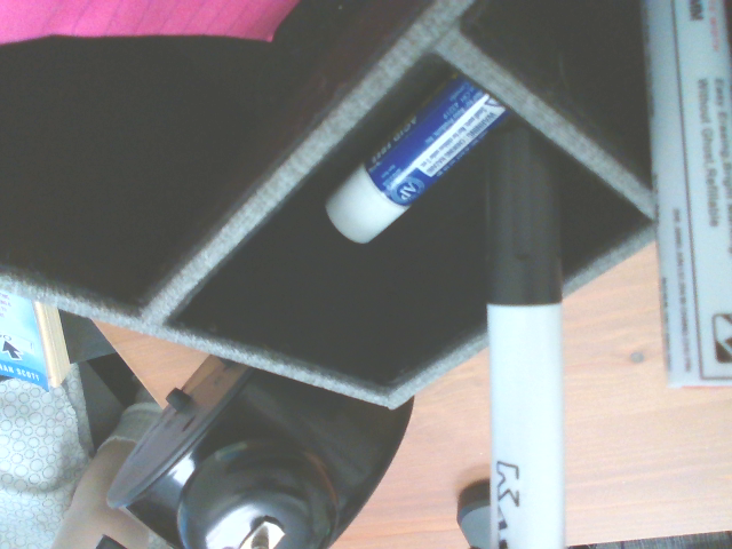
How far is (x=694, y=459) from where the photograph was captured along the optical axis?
29.9 centimetres

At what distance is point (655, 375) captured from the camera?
27.5 centimetres

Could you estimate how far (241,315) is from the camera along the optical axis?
163 millimetres

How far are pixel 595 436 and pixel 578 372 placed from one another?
38mm

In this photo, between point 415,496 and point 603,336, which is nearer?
point 603,336

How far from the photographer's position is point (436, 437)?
314mm

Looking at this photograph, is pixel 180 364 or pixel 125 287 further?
pixel 180 364

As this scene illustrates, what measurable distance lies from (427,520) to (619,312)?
158 millimetres

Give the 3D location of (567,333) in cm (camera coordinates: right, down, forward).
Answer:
(7.7, 2.5, 26.9)

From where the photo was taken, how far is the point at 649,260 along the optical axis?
245mm

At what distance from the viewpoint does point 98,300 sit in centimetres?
14.2

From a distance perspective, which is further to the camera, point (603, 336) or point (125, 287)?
point (603, 336)

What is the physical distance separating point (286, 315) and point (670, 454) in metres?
0.208

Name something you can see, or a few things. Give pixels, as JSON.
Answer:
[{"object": "marker", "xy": [523, 376]}]

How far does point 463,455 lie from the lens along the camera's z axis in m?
0.319

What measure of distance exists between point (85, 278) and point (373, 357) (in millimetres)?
75

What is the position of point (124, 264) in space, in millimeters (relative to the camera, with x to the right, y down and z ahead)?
(-52, -1, 150)

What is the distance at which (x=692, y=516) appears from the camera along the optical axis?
0.322 meters
